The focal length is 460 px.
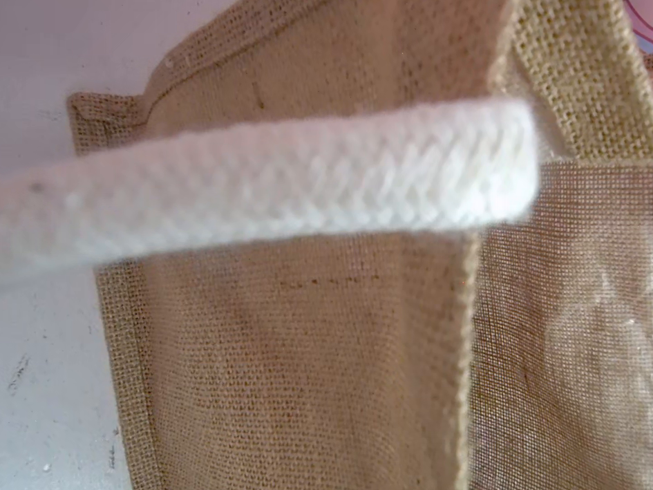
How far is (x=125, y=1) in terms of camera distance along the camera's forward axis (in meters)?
0.261

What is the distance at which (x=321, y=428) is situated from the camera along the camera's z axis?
0.131 m

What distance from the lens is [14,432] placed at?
234 millimetres

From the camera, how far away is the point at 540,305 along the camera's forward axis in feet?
0.771

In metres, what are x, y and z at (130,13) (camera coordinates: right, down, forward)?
(-0.090, -0.104, 0.261)

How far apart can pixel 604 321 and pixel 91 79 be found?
26.9 cm

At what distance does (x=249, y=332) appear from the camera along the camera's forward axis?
159 millimetres

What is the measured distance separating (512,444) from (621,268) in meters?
0.118

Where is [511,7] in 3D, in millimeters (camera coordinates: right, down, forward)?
(25, -30, 61)

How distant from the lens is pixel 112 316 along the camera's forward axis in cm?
24.9

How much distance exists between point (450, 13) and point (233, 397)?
0.140 metres

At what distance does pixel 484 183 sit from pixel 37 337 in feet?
0.780

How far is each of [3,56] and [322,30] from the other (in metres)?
0.184

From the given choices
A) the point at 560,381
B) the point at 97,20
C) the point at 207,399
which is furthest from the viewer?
the point at 97,20

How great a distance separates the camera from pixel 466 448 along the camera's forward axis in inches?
2.60

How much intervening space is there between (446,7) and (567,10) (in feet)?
0.078

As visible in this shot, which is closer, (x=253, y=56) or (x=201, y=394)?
(x=253, y=56)

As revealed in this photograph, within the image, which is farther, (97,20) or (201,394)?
(97,20)

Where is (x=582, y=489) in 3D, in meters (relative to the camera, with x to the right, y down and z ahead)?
(0.136, 0.123, 0.219)

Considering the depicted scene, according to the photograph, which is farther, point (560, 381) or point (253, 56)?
point (560, 381)

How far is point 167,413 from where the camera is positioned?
0.756 feet

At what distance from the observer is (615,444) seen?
20.5 centimetres

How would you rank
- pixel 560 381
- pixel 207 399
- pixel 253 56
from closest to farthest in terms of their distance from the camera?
pixel 253 56 → pixel 207 399 → pixel 560 381
